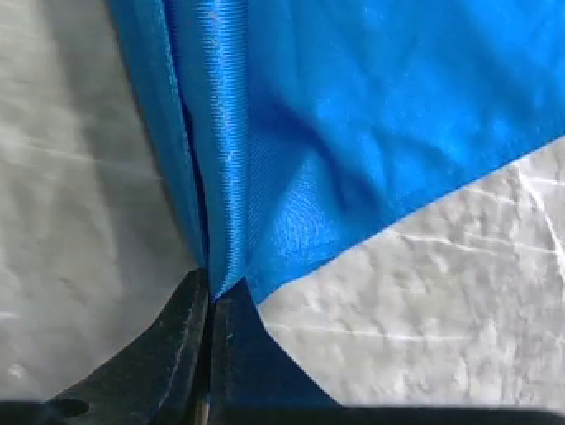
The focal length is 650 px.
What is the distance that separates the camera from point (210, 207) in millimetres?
151

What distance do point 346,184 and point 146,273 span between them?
0.062 m

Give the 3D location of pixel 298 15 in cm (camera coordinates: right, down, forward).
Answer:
(0.4, -5.1, 16.8)

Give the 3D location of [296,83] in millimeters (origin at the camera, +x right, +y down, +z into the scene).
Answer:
(3, -34, 172)

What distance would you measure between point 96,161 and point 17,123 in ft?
0.067

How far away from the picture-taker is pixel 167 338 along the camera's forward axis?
100mm

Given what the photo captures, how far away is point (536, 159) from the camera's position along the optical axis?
23.3cm

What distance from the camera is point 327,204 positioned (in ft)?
0.614

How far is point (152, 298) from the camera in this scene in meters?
0.172

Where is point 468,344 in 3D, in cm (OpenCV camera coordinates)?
(6.7, 4.8, 24.1)

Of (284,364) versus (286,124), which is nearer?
(284,364)

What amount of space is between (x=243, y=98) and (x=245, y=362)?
0.081 m

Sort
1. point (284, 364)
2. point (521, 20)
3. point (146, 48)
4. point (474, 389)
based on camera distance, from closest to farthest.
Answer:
1. point (284, 364)
2. point (146, 48)
3. point (521, 20)
4. point (474, 389)

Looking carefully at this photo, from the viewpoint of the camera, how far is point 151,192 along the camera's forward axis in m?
0.164

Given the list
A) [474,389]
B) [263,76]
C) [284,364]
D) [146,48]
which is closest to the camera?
[284,364]

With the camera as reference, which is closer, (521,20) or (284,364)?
(284,364)

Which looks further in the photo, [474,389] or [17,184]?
[474,389]

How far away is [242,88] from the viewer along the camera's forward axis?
0.155 meters

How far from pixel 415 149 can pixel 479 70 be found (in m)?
0.033

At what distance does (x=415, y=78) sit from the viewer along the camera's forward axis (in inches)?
7.61

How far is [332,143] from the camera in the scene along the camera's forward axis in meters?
0.182

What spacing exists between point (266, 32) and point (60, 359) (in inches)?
3.89
